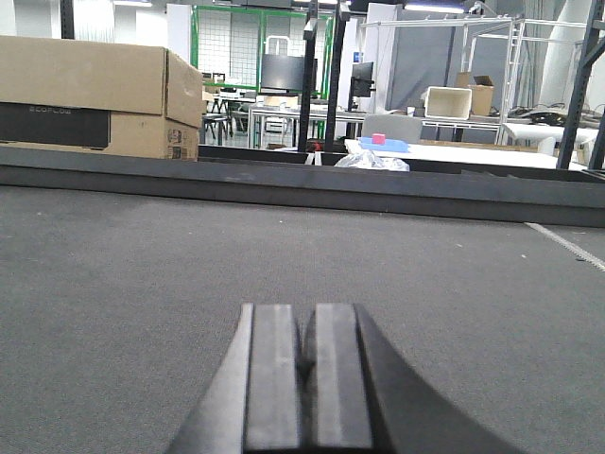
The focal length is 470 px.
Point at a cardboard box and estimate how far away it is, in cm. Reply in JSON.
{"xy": [127, 99], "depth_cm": 93.4}
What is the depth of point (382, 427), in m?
0.073
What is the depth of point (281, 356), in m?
0.092
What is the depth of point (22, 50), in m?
0.923
